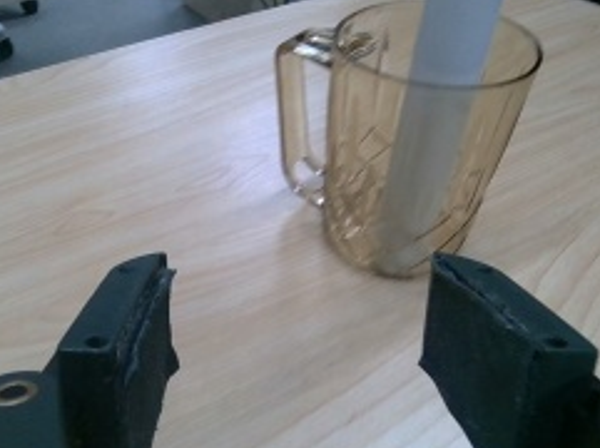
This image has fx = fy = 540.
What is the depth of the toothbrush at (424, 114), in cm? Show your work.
Real size ~ 2.2 cm
Opposite edges: (403, 109), (463, 124)
Apparent size = sqrt((463 - 403)**2 + (124 - 109)**2) = 62 px
Depth = focal length * real size / apparent size = 540 * 2.2 / 62 = 19.2 cm
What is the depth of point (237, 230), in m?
0.281
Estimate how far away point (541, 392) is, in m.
0.072
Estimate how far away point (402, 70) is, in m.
0.252
